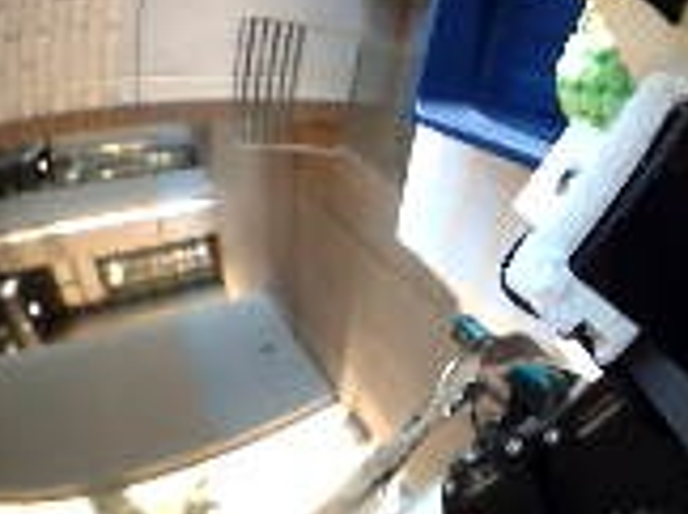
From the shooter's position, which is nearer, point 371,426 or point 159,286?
point 371,426

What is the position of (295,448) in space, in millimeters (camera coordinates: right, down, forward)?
(-524, 1794, 2901)

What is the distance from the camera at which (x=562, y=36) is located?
219 mm

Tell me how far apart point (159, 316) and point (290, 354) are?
181.6 cm

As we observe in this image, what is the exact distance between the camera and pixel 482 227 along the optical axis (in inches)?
14.72

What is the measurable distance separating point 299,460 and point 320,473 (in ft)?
0.738

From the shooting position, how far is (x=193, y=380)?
3.350 meters

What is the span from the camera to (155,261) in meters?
4.483

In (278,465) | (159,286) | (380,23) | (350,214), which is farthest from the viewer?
(159,286)

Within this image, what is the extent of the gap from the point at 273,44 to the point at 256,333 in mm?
3422

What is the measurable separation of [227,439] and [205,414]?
0.353m

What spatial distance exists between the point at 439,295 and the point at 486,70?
143.0 centimetres

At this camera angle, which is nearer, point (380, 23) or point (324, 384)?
point (380, 23)

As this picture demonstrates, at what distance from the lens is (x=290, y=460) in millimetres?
2801

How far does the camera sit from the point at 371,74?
1.013m

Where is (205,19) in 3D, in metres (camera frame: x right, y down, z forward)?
(-0.572, -0.848, 0.992)

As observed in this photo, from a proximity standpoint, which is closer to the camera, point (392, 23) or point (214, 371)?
point (392, 23)

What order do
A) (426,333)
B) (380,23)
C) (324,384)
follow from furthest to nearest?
1. (324,384)
2. (426,333)
3. (380,23)

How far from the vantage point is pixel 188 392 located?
3.228 m

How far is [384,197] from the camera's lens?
1.833 meters

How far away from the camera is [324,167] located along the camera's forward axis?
2.409 meters

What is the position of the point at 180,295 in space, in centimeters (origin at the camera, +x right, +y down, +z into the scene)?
(-225.5, 56.3, 437.4)

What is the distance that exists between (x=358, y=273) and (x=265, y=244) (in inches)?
82.65
